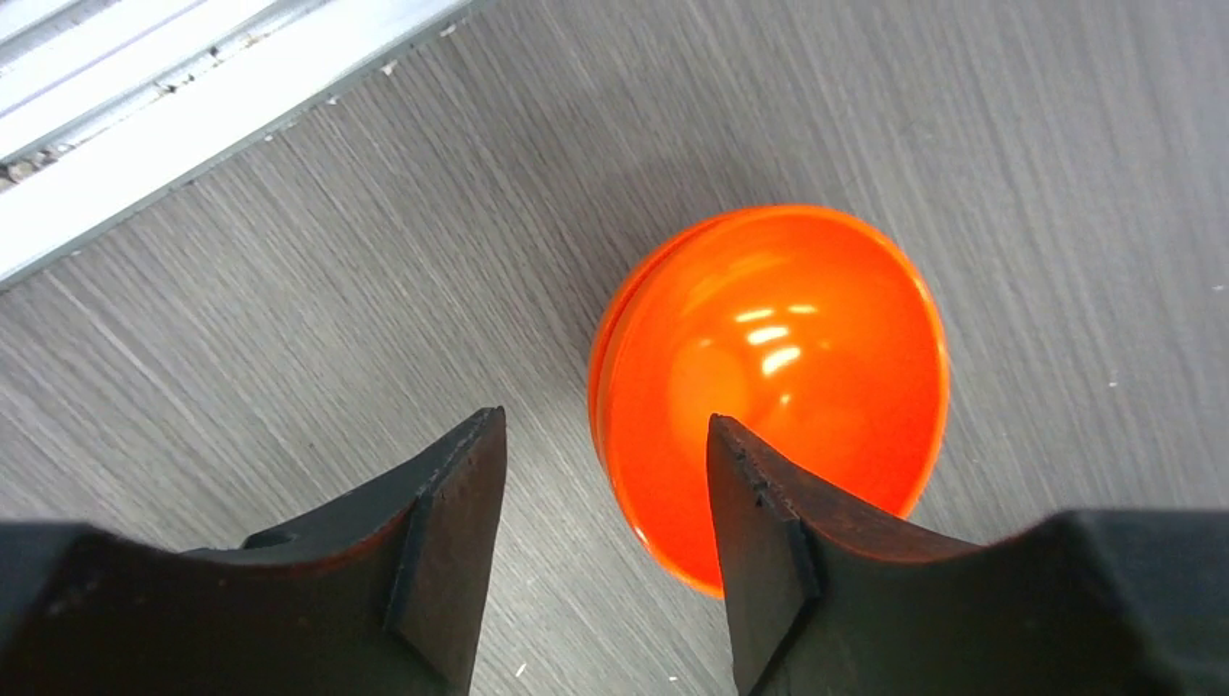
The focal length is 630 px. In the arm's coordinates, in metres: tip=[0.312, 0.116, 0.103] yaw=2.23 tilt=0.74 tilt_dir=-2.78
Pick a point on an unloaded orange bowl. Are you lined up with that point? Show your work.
Unloaded orange bowl: at (770, 326)
Going straight down, the gripper lands at: (544, 358)
Error right in the picture ≈ 0.070 m
Error up in the picture ≈ 0.015 m
Picture right, in the arm's axes = (cos(yaw), sin(yaw)) = (cos(2.23), sin(2.23)) = (-0.612, 0.790)
Picture up, in the arm's axes = (-sin(yaw), cos(yaw)) = (-0.790, -0.612)
Move = error right × picture right + error up × picture up = 0.070 × (-0.612, 0.790) + 0.015 × (-0.790, -0.612) = (-0.055, 0.046) m
Goal = tip + move = (0.312, 0.116) + (-0.055, 0.046) = (0.257, 0.162) m
Distance to move = √((-0.055)² + 0.046²) = 0.072 m
Lined up (within 0.02 m)? 0.072 ≥ 0.02, so no
